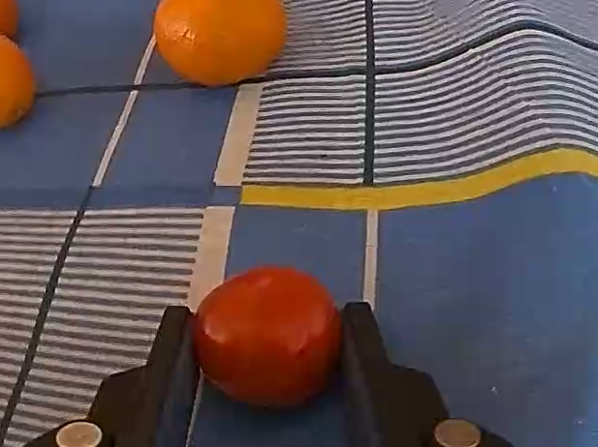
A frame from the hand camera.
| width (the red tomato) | 2.8 centimeters |
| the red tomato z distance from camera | 10.6 centimeters |
